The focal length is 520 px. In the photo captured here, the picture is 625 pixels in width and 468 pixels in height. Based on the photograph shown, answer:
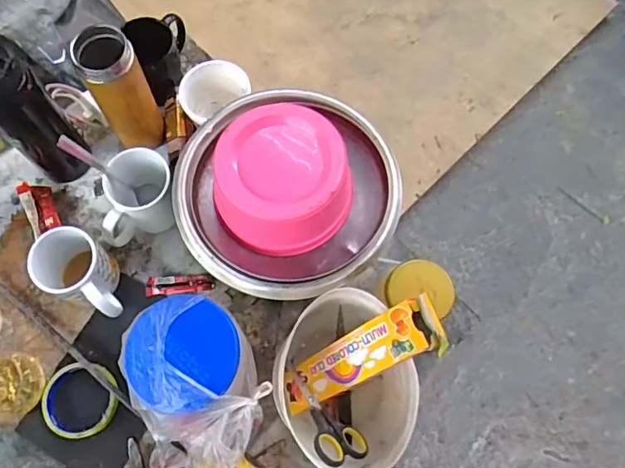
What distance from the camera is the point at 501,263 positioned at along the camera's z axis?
1.51 metres

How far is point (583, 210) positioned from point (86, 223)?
1.41m

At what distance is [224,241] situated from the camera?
59.9 centimetres

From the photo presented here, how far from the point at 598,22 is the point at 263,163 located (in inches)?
64.02

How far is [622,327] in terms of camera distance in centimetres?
145.6

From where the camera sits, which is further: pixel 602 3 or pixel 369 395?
pixel 602 3

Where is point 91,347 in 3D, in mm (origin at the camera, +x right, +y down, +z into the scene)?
(-283, 144, 642)

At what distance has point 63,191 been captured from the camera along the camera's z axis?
70.5 centimetres

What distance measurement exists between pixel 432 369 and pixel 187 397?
98.4 centimetres

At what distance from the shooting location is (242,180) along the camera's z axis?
543 millimetres

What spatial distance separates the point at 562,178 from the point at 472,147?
0.899ft

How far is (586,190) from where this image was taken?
5.241 ft

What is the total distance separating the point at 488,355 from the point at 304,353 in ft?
3.04

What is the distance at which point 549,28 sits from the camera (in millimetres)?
1650

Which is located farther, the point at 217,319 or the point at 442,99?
the point at 442,99

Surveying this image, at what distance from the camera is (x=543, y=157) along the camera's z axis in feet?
5.29

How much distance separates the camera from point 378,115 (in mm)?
1566

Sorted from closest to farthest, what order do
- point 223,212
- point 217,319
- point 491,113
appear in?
1. point 217,319
2. point 223,212
3. point 491,113

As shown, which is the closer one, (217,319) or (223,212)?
(217,319)

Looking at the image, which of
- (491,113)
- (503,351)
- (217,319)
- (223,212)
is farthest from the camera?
(491,113)

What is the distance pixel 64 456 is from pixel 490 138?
1433mm

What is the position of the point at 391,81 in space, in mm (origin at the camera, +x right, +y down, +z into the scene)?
(240, -474, 1622)

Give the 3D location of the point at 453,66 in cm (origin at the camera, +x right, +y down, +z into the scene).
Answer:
(43.5, -52.2, 165.3)
